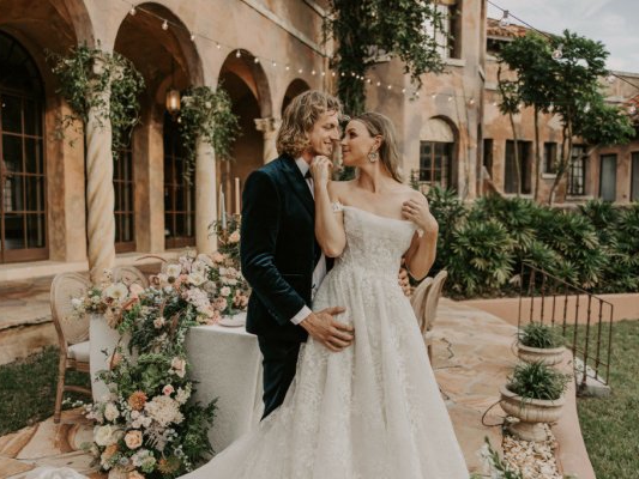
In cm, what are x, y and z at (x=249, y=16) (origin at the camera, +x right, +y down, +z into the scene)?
(-126, -404, 960)

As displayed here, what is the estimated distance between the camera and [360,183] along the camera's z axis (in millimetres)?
2451

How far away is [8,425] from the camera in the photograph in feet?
12.7

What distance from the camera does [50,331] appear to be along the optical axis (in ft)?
18.4

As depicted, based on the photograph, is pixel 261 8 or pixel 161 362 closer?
pixel 161 362

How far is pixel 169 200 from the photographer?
1235 cm

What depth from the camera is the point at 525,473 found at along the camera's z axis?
10.8 ft

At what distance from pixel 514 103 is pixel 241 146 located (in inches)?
297

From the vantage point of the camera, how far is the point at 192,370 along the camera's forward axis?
124 inches

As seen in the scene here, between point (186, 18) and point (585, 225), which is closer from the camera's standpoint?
point (186, 18)

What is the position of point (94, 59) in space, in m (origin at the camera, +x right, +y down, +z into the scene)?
(-2.54, -2.03, 5.94)

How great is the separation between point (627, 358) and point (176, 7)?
770 centimetres

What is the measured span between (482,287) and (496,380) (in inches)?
175

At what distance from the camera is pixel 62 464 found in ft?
10.5

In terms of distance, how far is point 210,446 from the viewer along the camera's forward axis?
10.0 feet

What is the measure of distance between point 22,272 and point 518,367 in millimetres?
7375

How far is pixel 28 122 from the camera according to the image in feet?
28.8

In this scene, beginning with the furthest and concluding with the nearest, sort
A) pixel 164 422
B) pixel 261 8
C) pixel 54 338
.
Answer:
pixel 261 8 > pixel 54 338 > pixel 164 422

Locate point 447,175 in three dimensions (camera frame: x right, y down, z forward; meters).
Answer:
(3.64, -1.82, 15.18)

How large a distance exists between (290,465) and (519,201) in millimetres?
9111

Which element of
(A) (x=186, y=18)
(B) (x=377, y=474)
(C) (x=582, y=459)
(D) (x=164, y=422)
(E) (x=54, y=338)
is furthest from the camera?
(A) (x=186, y=18)

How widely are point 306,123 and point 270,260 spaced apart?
58cm

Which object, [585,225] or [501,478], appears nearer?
[501,478]
